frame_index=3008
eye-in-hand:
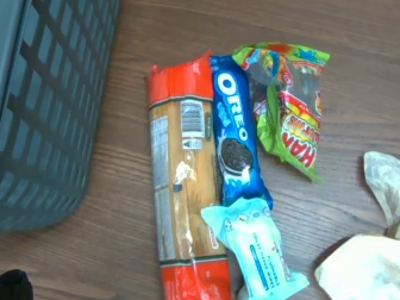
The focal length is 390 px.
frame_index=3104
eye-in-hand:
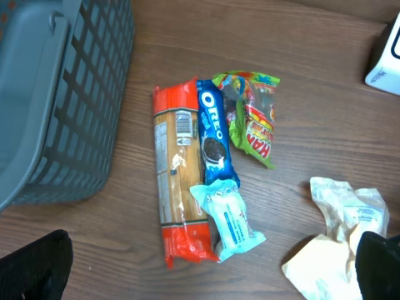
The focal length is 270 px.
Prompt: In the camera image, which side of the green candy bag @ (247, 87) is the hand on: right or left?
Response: left

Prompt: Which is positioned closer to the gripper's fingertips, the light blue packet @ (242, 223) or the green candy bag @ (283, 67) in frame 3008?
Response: the light blue packet

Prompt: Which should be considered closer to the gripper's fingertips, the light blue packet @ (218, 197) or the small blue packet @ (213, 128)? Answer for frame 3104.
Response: the light blue packet

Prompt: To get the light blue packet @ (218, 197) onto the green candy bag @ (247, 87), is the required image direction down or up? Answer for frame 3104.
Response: up

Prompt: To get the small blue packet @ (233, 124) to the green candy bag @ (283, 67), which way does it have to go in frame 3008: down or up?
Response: up

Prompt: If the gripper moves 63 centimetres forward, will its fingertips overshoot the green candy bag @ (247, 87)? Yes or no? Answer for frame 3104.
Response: yes

